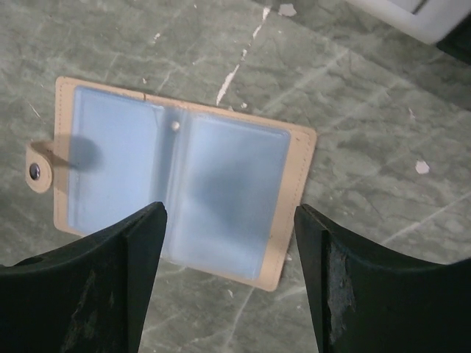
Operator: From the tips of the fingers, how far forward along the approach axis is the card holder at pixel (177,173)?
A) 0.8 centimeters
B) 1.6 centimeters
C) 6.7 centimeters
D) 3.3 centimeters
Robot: D) 3.3 centimeters
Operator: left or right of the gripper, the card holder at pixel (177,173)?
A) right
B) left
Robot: B) left
